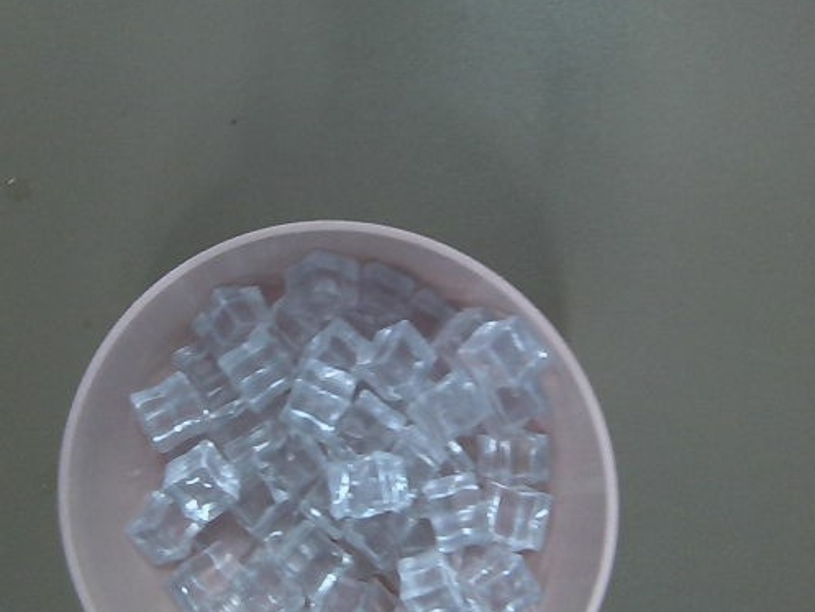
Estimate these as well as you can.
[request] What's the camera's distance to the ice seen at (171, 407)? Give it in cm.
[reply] 30.7
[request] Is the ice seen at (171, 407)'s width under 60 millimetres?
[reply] yes
